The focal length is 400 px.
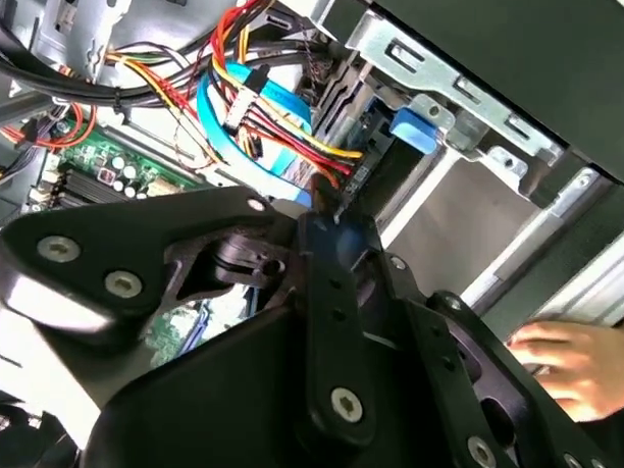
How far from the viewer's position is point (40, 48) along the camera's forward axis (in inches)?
8.40

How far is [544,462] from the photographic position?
0.258ft

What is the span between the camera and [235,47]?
0.664ft

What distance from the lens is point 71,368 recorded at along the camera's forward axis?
6.4 centimetres

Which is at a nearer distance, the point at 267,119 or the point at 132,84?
the point at 267,119

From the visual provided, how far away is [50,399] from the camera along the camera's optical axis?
6.9cm

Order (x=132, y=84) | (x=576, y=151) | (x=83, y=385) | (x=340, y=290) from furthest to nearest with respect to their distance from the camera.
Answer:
(x=132, y=84) > (x=576, y=151) > (x=340, y=290) > (x=83, y=385)

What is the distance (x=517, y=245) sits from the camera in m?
0.155

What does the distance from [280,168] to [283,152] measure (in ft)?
0.034

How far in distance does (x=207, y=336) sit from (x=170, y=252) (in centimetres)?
30.6

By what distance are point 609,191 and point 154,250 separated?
0.485 ft

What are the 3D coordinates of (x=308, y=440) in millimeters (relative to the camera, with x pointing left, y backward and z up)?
(1, -62, -32)

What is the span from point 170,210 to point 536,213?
0.430 ft

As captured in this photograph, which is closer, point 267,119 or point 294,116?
point 267,119

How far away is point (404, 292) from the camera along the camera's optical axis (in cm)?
11.4

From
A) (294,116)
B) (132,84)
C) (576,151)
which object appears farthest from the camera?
(132,84)

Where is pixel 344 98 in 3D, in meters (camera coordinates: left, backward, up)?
(-0.015, -0.187, 0.063)

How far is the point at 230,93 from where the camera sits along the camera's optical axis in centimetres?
13.7

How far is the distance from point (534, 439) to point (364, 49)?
0.109 meters

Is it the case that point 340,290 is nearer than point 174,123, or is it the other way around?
point 340,290

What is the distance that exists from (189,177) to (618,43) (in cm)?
25.9

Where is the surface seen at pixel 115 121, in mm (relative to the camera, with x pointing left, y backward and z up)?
(137, -279, 78)

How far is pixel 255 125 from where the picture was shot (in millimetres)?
141
